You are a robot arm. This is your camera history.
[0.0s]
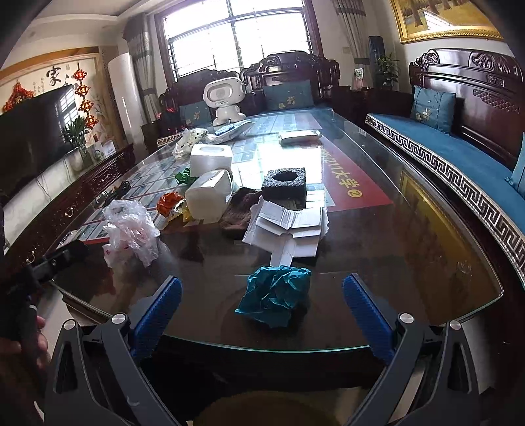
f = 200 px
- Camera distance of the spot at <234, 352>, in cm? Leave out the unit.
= 14.3
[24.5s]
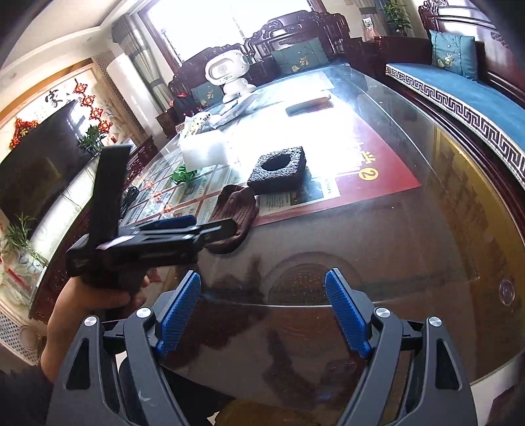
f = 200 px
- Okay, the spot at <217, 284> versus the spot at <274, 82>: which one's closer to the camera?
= spot at <217, 284>
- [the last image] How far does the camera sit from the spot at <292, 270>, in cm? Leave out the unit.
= 17.3
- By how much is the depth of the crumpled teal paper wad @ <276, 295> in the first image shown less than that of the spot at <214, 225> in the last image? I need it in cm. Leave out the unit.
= 2.6
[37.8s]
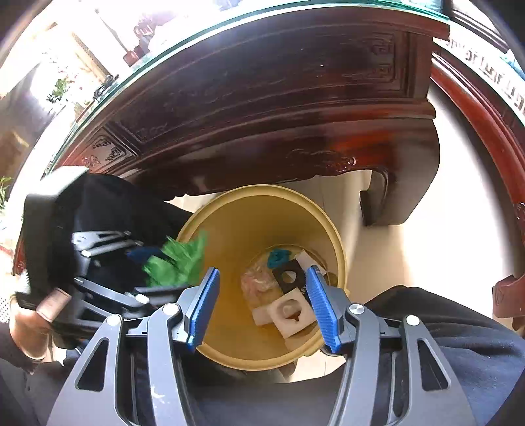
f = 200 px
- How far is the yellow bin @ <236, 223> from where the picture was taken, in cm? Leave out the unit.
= 40.2
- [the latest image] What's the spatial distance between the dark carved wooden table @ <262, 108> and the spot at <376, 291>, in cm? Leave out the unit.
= 47.2
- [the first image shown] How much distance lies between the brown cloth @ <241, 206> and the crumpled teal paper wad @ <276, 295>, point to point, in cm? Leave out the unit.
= 17.2
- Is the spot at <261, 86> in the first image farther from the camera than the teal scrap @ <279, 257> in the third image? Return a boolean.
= true
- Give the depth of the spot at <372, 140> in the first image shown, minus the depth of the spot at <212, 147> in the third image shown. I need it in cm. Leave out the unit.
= 22.8
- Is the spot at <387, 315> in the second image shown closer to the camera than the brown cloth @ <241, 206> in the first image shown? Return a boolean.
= true
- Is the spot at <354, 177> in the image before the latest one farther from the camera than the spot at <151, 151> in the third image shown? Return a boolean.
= false
